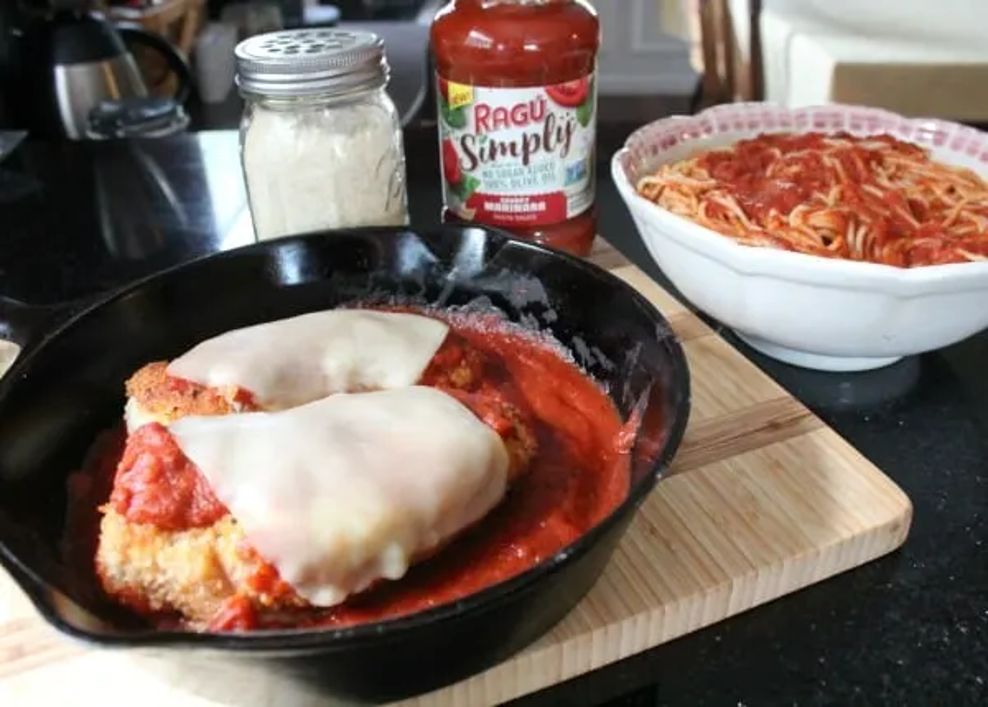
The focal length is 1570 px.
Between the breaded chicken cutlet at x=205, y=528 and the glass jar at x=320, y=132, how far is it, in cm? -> Roughly 25.2 centimetres.
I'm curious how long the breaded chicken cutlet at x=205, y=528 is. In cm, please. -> 15.7 centimetres, roughly.
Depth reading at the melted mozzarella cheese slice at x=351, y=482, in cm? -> Its depth is about 56.5 centimetres.
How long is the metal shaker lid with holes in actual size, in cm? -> It measures roughly 6.9 centimetres.
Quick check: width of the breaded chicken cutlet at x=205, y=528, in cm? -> Approximately 10.0 centimetres.
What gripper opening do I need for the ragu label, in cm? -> The ragu label: about 7.6 centimetres.
